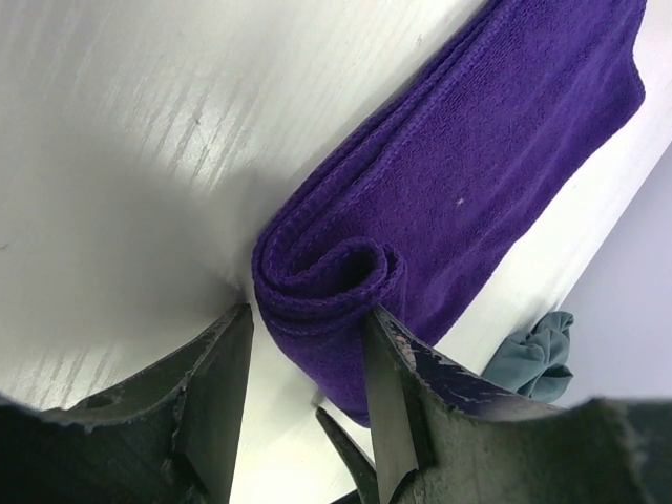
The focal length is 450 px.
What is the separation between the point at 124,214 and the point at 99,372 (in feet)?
0.147

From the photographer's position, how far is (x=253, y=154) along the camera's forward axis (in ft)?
0.378

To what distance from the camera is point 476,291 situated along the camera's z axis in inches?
10.33

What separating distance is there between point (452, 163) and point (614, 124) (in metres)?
0.163

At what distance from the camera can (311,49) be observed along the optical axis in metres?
0.112

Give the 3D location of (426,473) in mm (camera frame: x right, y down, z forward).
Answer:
(13, 33, 67)

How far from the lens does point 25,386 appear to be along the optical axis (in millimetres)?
98

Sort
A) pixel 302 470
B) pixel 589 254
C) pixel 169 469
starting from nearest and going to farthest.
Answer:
pixel 169 469, pixel 302 470, pixel 589 254

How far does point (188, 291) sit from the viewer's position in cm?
12.2

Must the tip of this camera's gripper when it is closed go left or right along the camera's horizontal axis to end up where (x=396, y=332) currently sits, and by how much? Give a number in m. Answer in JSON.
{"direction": "right", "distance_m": 0.026}

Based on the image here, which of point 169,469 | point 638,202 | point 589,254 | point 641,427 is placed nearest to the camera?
point 641,427

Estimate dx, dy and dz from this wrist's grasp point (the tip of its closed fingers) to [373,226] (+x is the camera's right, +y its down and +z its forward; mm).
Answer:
(24, -28, 15)

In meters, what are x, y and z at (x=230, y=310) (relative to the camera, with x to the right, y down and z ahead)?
(-0.032, 0.017, 0.133)

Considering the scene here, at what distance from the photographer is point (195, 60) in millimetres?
91

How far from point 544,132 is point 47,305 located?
22.1 cm

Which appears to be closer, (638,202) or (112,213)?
(112,213)

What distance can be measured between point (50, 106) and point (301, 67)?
5.9 centimetres

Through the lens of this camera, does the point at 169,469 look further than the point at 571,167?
No

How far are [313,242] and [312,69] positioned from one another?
0.052m

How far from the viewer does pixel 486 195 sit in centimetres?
21.6

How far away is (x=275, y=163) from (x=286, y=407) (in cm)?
12.5

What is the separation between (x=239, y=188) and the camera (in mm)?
117

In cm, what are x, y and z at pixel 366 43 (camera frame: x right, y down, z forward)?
(0.8, -5.8, 12.6)

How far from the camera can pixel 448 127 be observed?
170 millimetres

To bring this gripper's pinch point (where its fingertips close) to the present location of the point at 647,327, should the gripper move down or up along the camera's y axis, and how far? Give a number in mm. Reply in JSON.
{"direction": "down", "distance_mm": 93}

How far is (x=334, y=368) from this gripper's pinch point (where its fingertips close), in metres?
0.030

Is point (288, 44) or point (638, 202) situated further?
point (638, 202)
